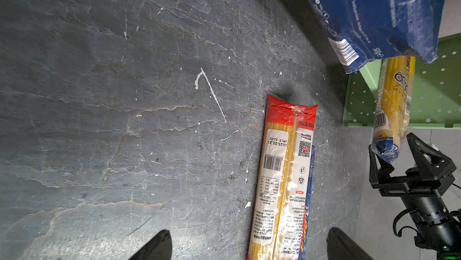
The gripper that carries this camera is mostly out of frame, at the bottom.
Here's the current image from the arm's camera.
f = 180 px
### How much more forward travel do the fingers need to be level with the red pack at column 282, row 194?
14.6 cm.

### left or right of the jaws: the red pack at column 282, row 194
Right.

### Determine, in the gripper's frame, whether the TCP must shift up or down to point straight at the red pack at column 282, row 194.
Down.

